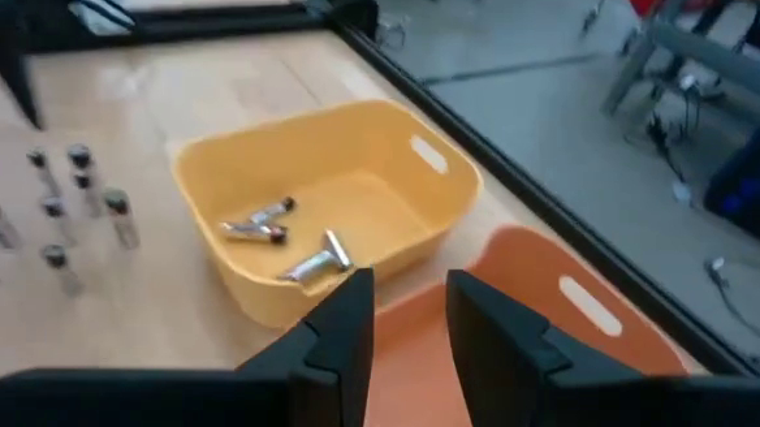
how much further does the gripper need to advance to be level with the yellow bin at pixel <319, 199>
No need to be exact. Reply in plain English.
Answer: The along-axis distance from the fingertips to the yellow bin at pixel <319, 199> works out to 27 centimetres.
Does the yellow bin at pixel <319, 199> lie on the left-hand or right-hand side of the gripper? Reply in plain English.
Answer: From the hand's current position, the yellow bin at pixel <319, 199> is to the left.
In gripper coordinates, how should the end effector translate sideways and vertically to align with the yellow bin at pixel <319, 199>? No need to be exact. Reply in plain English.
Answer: Aligning the claw with the yellow bin at pixel <319, 199> in the tool frame takes 6 centimetres to the left and 7 centimetres down.
